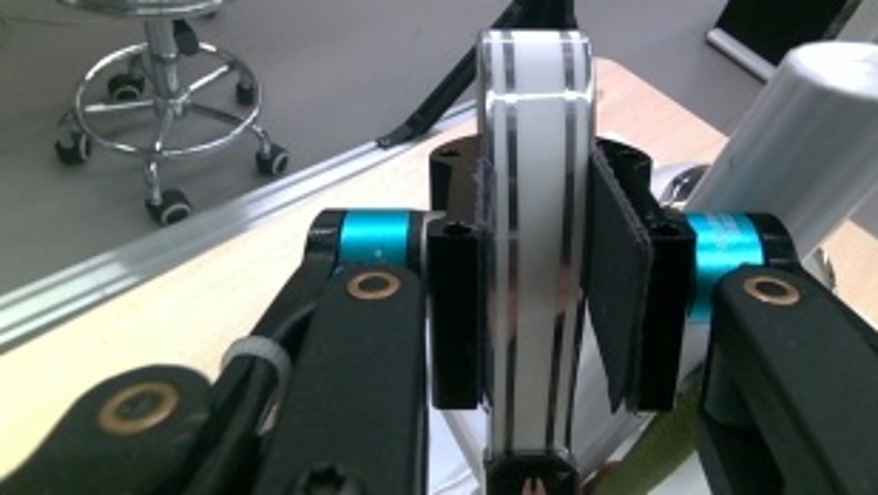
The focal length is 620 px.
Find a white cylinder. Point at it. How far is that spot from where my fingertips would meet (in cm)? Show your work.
Where the fingertips would meet: at (527, 203), depth ≈ 11.4 cm
White cylinder: at (853, 126), depth ≈ 7.5 cm
Ahead = object depth − fingertip depth = 7.5 − 11.4 = -3.9 cm
Right of the fingertips ≈ 3.7 cm
Down from the fingertips ≈ -1.2 cm
Total distance = √(ahead² + right² + down²) = √((-3.9)² + 3.7² + (-1.2)²) = 5.5 cm
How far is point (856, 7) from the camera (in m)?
1.773
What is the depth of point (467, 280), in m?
0.082
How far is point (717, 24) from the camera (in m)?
2.092
